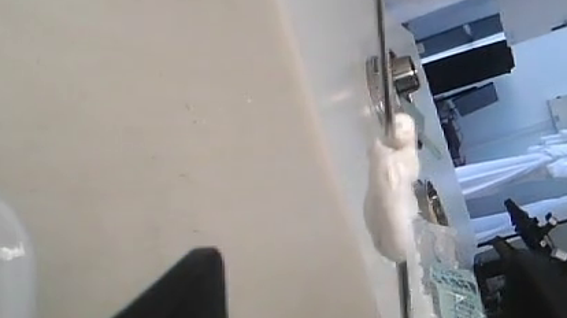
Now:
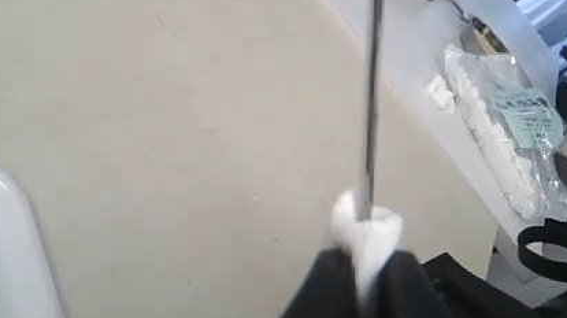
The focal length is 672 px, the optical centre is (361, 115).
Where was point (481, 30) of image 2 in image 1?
[431, 196]
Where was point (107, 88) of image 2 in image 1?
[130, 162]
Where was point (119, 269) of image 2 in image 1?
out of view
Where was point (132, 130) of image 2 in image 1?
[138, 213]
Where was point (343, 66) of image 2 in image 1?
[317, 196]
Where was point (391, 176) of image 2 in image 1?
out of view
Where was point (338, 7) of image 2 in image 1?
[327, 136]
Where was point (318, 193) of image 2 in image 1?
out of view
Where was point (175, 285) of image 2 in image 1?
out of view
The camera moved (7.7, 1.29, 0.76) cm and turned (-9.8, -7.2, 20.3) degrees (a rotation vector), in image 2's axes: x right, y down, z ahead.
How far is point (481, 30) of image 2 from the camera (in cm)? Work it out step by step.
Same point in image 1: (431, 196)
Lens distortion: small
With the camera's turn undone = (431, 196) rotated by (9.8, 7.2, -20.3) degrees = (520, 38)
Parallax in x = 520 - 481 = 39 px
Pixels from centre = 520 - 361 = 159 px
Depth = (focal length * move right - pixels from centre * move ahead) / parallax = (672 * 7.7 - 159 * 0.76) / 39 = (5174.4 - 120.84) / 39 = 5053.56 / 39 = 129.6 cm
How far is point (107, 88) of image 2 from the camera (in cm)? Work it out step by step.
Same point in image 1: (130, 162)
Lens distortion: small
With the camera's turn undone = (130, 162) rotated by (9.8, 7.2, -20.3) degrees = (230, 109)
Parallax in x = 230 - 107 = 123 px
Pixels from centre = 230 - 361 = -131 px
Depth = (focal length * move right - pixels from centre * move ahead) / parallax = (672 * 7.7 - (-131) * 0.76) / 123 = (5174.4 - (-99.56)) / 123 = 5273.96 / 123 = 42.9 cm
